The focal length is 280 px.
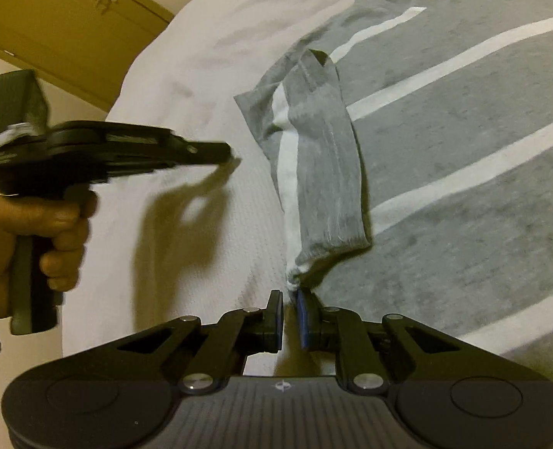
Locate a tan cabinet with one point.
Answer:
[56,18]

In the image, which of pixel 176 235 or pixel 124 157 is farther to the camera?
pixel 176 235

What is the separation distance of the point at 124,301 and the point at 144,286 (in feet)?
0.158

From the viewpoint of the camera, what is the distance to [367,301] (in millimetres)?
138

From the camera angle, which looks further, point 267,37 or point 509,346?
point 267,37

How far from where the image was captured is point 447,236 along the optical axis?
0.394 ft

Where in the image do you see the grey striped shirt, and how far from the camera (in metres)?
(479, 133), 0.120 metres

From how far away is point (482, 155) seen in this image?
0.117 m

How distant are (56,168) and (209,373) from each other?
177 millimetres

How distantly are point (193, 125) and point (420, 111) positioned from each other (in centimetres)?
23.1

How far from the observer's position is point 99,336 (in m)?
0.309

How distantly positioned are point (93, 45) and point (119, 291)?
1.558 meters

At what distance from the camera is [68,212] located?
0.546ft

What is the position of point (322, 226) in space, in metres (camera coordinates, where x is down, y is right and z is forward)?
(0.001, 0.025, 0.154)

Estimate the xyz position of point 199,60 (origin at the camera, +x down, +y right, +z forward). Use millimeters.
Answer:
(-228, -108, 346)

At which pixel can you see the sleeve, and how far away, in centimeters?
(321, 164), 17.2 centimeters

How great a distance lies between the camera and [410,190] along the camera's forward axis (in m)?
0.138

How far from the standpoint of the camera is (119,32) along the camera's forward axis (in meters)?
1.158

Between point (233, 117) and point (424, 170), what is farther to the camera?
point (233, 117)

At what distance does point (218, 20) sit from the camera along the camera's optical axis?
1.184 ft
